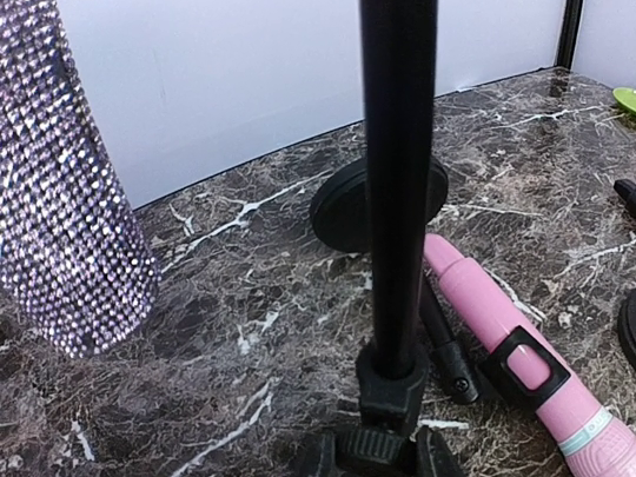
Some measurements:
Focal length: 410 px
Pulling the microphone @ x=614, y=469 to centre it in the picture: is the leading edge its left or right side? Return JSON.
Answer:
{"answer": "left"}
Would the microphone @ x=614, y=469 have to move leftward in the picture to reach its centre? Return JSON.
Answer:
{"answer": "yes"}
